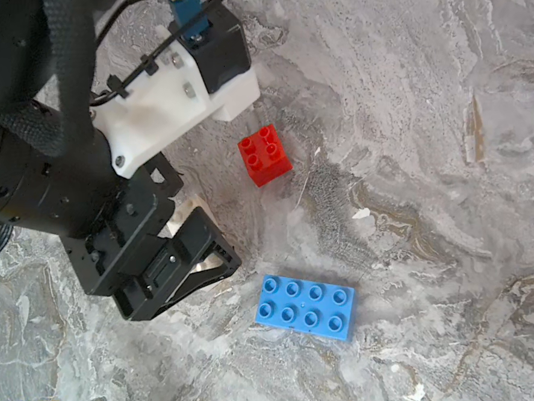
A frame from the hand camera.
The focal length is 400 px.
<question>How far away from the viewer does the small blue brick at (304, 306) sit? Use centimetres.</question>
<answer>Its depth is about 27.2cm.</answer>
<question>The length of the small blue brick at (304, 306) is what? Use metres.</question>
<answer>It comes to about 0.063m.</answer>
